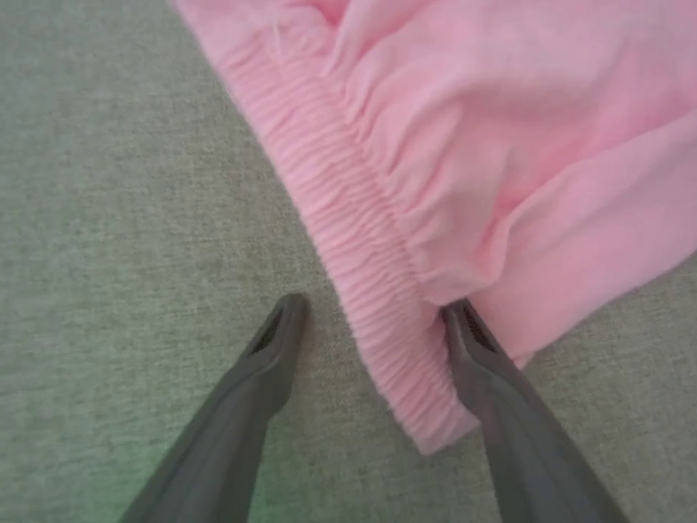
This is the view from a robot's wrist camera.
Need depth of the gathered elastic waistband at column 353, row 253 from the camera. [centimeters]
It's roughly 10.0 cm from the lens.

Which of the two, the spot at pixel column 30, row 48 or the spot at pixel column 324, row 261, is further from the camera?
That's the spot at pixel column 30, row 48.

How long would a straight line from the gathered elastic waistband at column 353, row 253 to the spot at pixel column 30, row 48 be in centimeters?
About 13.6 cm, straight-line.

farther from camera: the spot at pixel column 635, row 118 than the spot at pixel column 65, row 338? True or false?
True.

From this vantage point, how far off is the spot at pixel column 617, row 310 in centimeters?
Its depth is about 10.3 cm.

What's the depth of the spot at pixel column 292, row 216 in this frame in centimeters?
About 10.6 cm from the camera.

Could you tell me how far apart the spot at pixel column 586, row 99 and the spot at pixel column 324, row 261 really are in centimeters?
10.7 cm

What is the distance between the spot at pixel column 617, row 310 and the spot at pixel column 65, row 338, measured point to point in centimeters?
15.2 cm

